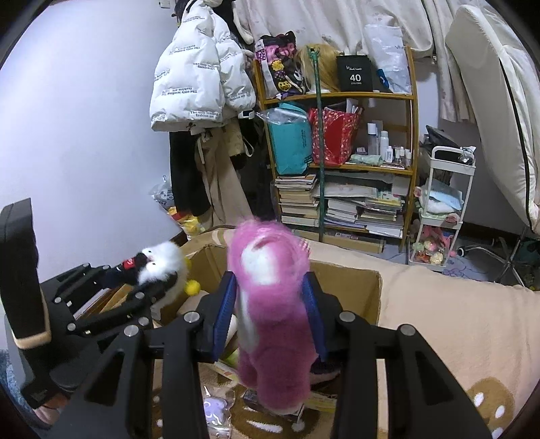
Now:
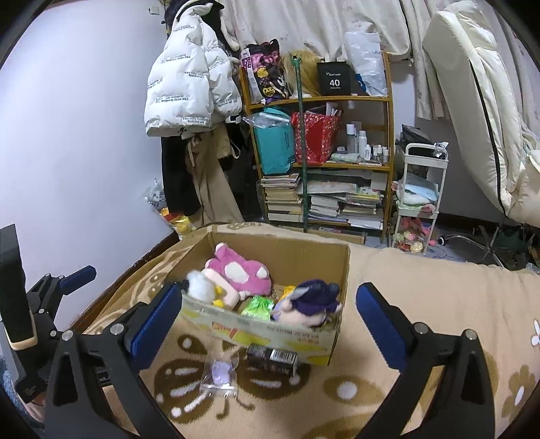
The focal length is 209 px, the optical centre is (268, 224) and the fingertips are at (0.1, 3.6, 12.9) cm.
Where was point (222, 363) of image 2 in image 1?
[216, 400]
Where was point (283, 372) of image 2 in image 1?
[285, 419]
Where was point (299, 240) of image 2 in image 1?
[323, 263]
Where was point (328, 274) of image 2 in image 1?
[349, 300]
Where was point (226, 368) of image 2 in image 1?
[220, 406]
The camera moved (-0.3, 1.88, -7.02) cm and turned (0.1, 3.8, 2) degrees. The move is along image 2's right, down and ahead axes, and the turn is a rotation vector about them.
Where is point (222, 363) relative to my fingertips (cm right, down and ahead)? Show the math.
In image 1: (216, 400)
Lens distortion: too large to triangulate
Depth ≈ 24.9 cm
Right of the camera ≈ -6.7 cm
Down from the camera ≈ 20.3 cm
Offset = (right, down, depth) - fingertips = (-6.7, 20.3, 24.9) - (0.1, 3.6, 12.9) = (-6.8, 16.7, 12.0) cm
Between the fingers? no
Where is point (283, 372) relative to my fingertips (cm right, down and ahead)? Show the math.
In image 1: (285, 419)
Lens distortion: too large to triangulate
Depth ≈ 22.2 cm
Right of the camera ≈ 1.9 cm
Down from the camera ≈ 19.3 cm
Offset = (right, down, depth) - fingertips = (1.9, 19.3, 22.2) - (0.1, 3.6, 12.9) = (1.8, 15.7, 9.3) cm
Between the fingers? no
